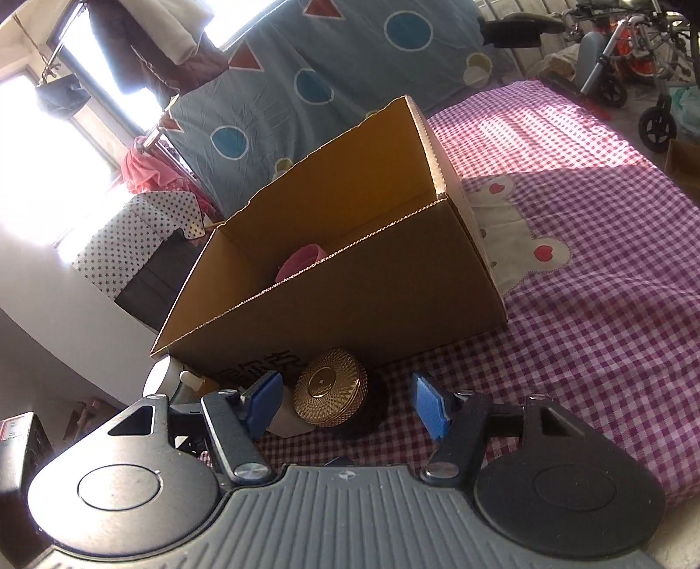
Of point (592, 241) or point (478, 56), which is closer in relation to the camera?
point (592, 241)

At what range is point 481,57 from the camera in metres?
1.061

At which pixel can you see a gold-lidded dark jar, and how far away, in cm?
(330, 387), 20.3 cm

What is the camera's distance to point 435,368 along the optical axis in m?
0.213

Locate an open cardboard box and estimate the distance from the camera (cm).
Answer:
[372, 297], 18.6 cm

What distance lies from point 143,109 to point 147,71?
1.093 metres

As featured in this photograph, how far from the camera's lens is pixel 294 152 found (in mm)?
1518

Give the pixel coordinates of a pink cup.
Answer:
(302, 262)

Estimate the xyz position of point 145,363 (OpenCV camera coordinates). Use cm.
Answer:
(-65.5, 20.8, 90.6)

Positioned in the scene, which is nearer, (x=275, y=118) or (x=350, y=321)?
(x=350, y=321)

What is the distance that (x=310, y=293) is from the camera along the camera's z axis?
18.6 centimetres

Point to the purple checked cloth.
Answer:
(591, 306)

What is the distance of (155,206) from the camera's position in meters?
1.142

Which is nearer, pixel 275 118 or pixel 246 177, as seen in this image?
pixel 275 118

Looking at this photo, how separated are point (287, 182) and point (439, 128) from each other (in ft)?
0.822

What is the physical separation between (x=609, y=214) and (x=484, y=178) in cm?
14.6

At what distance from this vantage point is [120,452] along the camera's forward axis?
0.052m

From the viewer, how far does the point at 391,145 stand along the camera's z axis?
310 mm

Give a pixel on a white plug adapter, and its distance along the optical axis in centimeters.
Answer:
(287, 422), 23.7 centimeters

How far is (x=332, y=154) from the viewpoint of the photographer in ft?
1.069

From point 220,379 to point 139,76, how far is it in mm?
1163

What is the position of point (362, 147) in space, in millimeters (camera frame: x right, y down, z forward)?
(16, -157, 316)
